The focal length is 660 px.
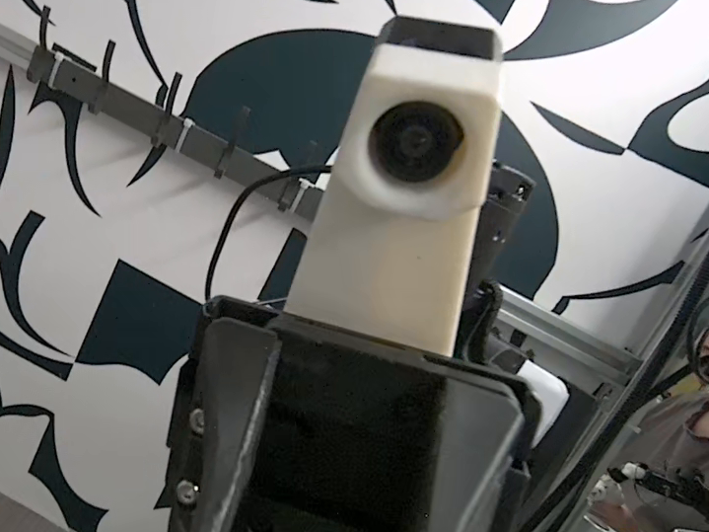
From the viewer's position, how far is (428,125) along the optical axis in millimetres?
165

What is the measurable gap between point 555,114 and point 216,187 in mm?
349

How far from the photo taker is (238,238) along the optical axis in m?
0.74

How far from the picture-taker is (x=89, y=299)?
73.8 cm

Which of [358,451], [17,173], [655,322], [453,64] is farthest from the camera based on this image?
[655,322]

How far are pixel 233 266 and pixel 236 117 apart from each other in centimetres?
15.3

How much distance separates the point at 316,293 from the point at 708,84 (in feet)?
2.23

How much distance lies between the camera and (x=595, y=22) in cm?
75.1

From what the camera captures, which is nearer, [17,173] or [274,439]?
[274,439]

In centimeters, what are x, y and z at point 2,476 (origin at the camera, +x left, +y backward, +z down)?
(44.8, -75.6, 25.2)

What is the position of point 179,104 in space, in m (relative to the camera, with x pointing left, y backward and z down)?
(0.193, -0.717, -0.168)

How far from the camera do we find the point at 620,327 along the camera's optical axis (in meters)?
0.79

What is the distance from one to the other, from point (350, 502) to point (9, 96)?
0.69 metres

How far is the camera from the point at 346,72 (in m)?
0.73

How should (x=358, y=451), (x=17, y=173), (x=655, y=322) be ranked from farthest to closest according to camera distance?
1. (x=655, y=322)
2. (x=17, y=173)
3. (x=358, y=451)

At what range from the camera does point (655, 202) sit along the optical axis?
78.0 cm

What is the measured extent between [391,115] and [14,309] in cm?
70.9

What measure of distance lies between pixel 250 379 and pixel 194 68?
61.3cm

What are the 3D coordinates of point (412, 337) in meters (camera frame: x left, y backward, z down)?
(-0.015, -0.205, 0.020)

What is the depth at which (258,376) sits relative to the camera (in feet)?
0.55

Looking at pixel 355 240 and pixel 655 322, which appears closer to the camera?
pixel 355 240

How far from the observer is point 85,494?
770 millimetres

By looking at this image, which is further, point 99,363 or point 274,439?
point 99,363
